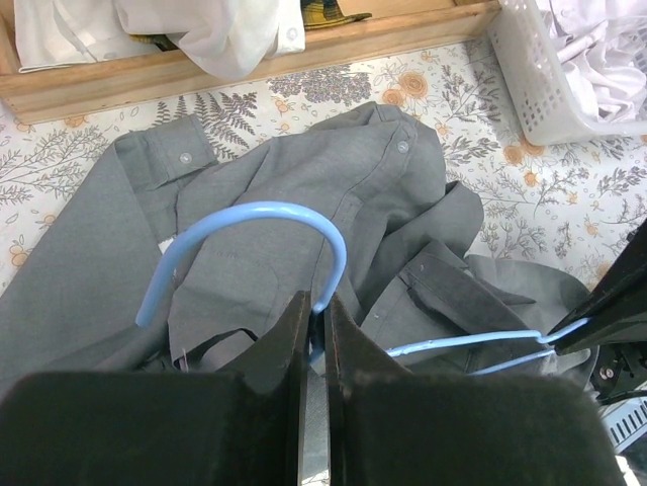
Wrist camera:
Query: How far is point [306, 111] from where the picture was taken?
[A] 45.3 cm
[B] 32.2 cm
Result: [A]
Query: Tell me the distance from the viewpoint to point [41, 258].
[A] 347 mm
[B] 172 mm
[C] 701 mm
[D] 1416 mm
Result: [A]
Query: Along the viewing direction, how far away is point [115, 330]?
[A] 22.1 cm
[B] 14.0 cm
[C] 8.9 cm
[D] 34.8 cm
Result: [D]
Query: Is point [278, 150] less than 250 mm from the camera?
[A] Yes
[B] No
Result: [B]
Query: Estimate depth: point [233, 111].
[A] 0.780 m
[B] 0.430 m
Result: [B]
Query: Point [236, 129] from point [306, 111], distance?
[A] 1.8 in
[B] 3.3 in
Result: [B]
